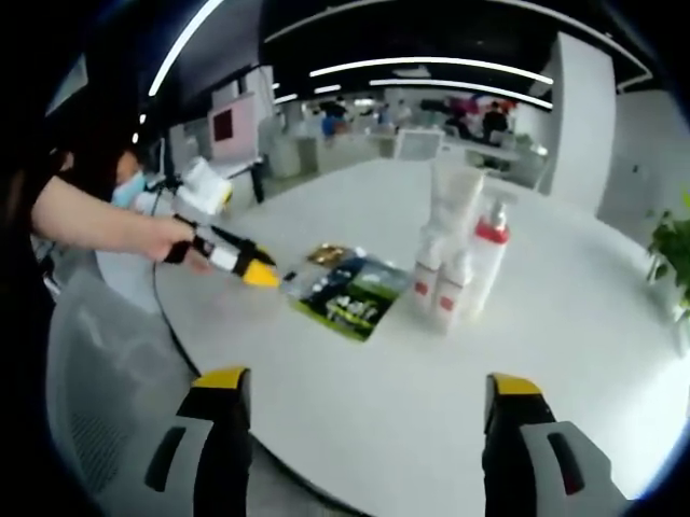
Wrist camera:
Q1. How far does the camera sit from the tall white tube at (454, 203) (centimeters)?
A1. 21.5

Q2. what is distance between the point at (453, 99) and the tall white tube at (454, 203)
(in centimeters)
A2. 423.3

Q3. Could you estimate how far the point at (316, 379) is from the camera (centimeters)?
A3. 22.0

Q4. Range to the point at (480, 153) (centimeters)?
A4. 187.3

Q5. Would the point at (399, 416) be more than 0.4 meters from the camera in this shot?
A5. No.

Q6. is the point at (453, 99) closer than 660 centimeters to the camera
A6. Yes.

